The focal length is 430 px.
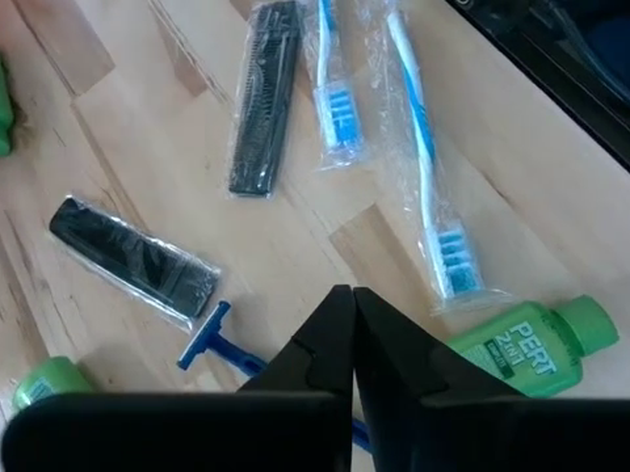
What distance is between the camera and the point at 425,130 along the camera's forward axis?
0.207 m

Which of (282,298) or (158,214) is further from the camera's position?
(158,214)

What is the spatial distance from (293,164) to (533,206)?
4.79 inches

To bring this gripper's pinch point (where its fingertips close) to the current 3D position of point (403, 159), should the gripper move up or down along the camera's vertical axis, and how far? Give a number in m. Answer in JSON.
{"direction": "up", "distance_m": 0.059}

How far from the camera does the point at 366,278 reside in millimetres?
209

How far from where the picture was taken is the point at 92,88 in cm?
28.7

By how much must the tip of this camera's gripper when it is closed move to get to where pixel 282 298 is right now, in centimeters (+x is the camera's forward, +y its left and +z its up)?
(11.1, 2.6, -1.2)

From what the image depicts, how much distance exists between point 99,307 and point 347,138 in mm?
176

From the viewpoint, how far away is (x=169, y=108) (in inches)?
10.48

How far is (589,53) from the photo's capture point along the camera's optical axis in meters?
0.197

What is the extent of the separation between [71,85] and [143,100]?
0.210 feet

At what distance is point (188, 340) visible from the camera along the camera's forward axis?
0.759 feet

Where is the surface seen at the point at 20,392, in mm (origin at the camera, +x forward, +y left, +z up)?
(224, 158, -84)

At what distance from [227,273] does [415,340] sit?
0.171 m

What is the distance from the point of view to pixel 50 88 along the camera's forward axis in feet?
0.976

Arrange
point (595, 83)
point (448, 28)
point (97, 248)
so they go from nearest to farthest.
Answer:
1. point (595, 83)
2. point (448, 28)
3. point (97, 248)

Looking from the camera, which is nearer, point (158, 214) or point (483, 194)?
point (483, 194)

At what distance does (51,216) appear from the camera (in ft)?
0.902

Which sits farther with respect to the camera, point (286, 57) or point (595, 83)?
point (286, 57)

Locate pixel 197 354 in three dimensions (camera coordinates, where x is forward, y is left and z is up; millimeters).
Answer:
(229, 64, -64)

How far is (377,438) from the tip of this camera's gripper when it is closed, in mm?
35

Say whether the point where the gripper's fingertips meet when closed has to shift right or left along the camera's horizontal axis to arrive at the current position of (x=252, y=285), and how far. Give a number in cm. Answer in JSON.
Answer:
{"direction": "left", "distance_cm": 4.3}

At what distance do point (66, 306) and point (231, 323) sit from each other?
0.372 ft

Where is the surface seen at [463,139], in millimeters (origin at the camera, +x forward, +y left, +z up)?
(210, -73, 47)

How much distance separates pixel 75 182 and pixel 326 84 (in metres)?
0.174

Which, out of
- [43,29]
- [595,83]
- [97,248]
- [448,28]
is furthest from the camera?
[43,29]

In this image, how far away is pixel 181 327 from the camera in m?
0.234
